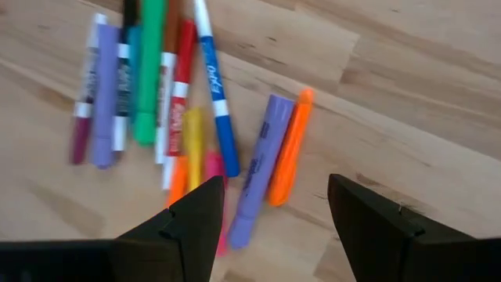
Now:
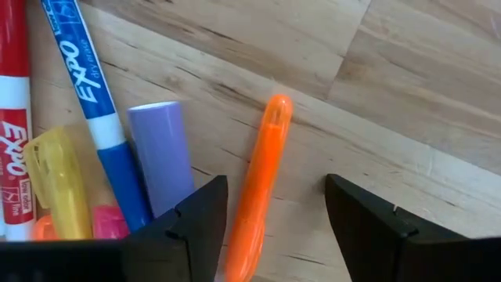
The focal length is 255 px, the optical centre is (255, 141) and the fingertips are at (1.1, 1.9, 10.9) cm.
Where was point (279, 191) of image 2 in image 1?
[309, 148]
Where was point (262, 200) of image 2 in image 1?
[294, 148]
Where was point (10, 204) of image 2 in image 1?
[170, 145]
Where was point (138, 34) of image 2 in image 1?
[238, 62]
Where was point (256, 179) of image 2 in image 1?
[290, 135]
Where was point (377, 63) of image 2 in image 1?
[363, 73]
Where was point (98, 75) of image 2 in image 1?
[221, 81]
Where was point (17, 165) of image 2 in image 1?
[177, 125]
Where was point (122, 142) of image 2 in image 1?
[227, 114]
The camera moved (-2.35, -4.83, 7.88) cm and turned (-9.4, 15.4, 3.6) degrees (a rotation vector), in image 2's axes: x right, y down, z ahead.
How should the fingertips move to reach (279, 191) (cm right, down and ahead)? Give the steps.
Same point in image 1: (309, 148)
Lens distortion: small
Without the rotation = (309, 148) rotated by (9.4, -15.4, -3.6) degrees = (239, 105)
Shift in y = 105 - 191 = -86 px
Pixels from centre = 105 - 141 = -36 px
Depth = (focal length * move down - pixels from centre * move ahead) / shift = (255 * (-4.83) - (-36) * 7.88) / (-86) = (-1231.65 - (-283.68)) / (-86) = -947.97 / (-86) = 11.0 cm
Right of the camera = (x - centre x) * depth / focal length = (279 - 255) * 11.0 / 255 = 1.0 cm
Down from the camera = (y - centre y) * depth / focal length = (191 - 141) * 11.0 / 255 = 2.2 cm
Offset = (right, down, depth) - fingertips = (1.0, 2.2, 11.0) - (1.1, 1.9, 10.9) = (-0.1, 0.3, 0.1) cm
Would the fingertips close on that exact spot? yes
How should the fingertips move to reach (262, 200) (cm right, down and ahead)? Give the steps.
Same point in image 1: (294, 148)
Lens distortion: small
Without the rotation = (294, 148) rotated by (9.4, -15.4, -3.6) degrees = (224, 105)
Shift in y = 105 - 200 = -95 px
Pixels from centre = 105 - 141 = -36 px
Depth = (focal length * move down - pixels from centre * move ahead) / shift = (255 * (-4.83) - (-36) * 7.88) / (-95) = (-1231.65 - (-283.68)) / (-95) = -947.97 / (-95) = 10.0 cm
Right of the camera = (x - centre x) * depth / focal length = (262 - 255) * 10.0 / 255 = 0.3 cm
Down from the camera = (y - centre y) * depth / focal length = (200 - 141) * 10.0 / 255 = 2.3 cm
Offset = (right, down, depth) - fingertips = (0.3, 2.3, 10.0) - (1.1, 1.9, 10.9) = (-0.8, 0.4, -0.9) cm
Would the fingertips close on that exact spot? yes
